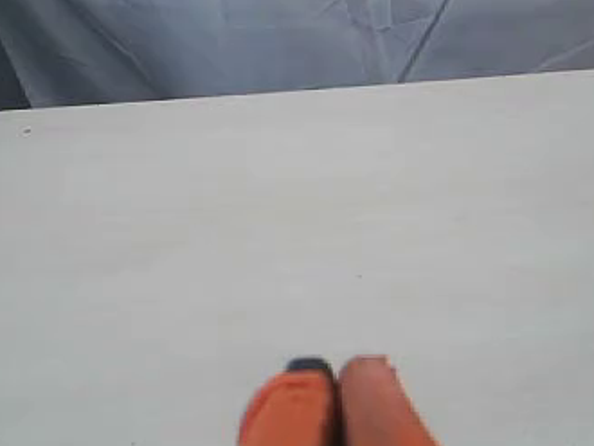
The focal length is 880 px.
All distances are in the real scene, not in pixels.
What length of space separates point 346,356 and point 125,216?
0.196 m

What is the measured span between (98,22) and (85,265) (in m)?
0.436

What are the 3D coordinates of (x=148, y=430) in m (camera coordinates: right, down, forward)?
(-0.064, 0.090, 0.393)

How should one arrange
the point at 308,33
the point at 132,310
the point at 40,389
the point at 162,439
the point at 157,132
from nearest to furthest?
the point at 162,439, the point at 40,389, the point at 132,310, the point at 157,132, the point at 308,33

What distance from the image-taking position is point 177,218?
0.547m

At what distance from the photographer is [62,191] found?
0.586 m

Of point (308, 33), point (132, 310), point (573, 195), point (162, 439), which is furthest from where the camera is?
point (308, 33)

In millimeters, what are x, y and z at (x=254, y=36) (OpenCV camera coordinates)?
(-40, -177, 834)

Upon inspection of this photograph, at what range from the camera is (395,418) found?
0.320ft

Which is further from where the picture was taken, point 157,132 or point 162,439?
point 157,132

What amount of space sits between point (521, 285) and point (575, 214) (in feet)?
0.269

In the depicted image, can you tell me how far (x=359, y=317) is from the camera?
450 mm

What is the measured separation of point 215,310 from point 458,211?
165 mm

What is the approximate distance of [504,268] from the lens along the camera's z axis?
476 mm

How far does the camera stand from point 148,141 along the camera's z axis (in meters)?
0.645

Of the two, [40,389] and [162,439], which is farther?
[40,389]

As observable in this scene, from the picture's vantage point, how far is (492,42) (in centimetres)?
83.7

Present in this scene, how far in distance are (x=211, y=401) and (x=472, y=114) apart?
33.9 centimetres

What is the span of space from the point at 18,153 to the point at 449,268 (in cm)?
33.2

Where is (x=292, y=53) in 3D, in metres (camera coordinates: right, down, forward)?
(-0.004, -0.163, 0.840)

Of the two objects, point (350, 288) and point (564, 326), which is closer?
point (564, 326)

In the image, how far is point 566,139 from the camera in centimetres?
60.7

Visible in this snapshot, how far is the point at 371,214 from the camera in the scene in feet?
1.759
